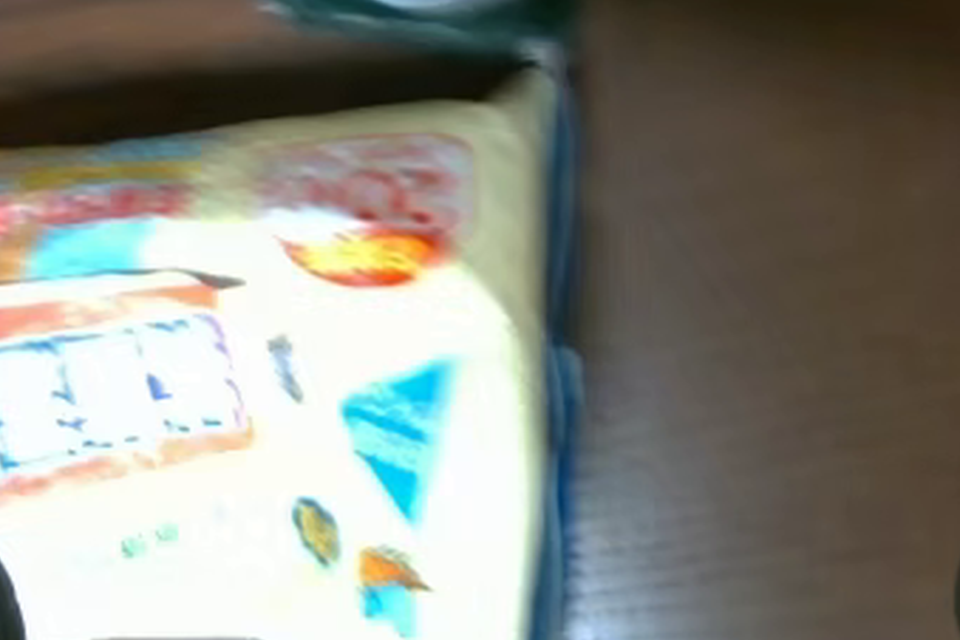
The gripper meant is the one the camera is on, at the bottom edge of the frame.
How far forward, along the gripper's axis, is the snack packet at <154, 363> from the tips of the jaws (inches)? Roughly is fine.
Roughly 3 in.
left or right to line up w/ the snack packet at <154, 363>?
Confirmed: left.
